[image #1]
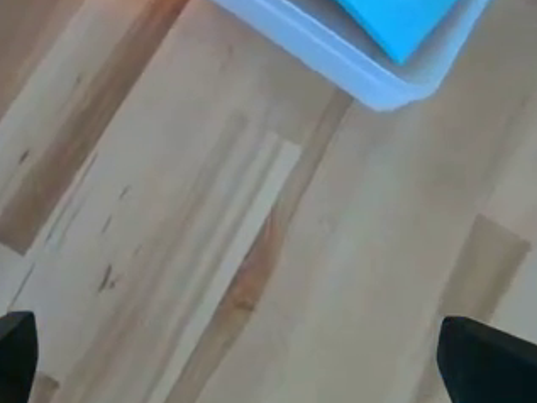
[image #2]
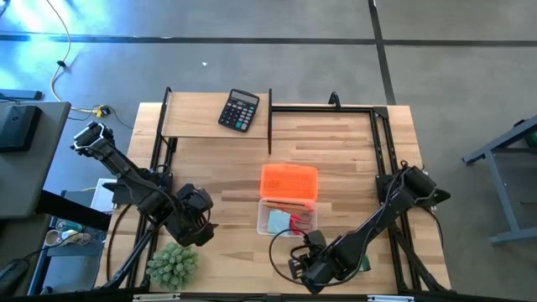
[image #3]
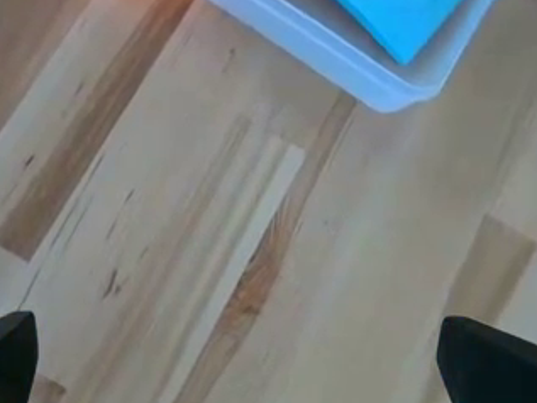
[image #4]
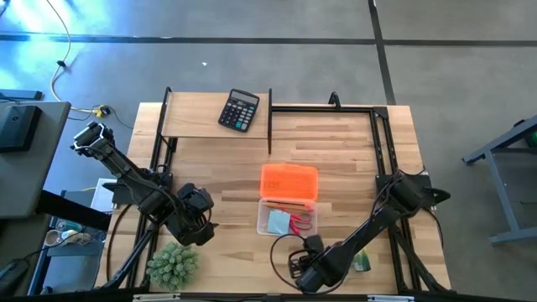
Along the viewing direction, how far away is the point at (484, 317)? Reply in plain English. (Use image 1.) The camera sees the point at (484, 317) at a depth of 11.2 inches.
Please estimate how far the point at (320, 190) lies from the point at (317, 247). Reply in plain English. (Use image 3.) The 3D distance between the point at (320, 190) and the point at (317, 247) comes to 1.1 inches.
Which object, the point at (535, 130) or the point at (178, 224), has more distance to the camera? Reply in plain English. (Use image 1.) Comparing how far the point at (535, 130) and the point at (178, 224) are from the camera, the farther is the point at (535, 130).
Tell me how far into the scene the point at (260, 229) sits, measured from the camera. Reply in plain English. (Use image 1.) The scene depth at the point at (260, 229) is 10.5 inches.
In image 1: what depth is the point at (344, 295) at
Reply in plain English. The distance from the camera to the point at (344, 295) is 10.6 inches.
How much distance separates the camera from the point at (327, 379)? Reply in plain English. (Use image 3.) The camera is separated from the point at (327, 379) by 10.1 inches.
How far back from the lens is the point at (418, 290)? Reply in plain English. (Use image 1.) Measured from the camera, the point at (418, 290) is 11.0 inches away.
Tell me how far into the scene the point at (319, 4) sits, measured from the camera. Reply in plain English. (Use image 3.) The range from the camera to the point at (319, 4) is 11.9 inches.
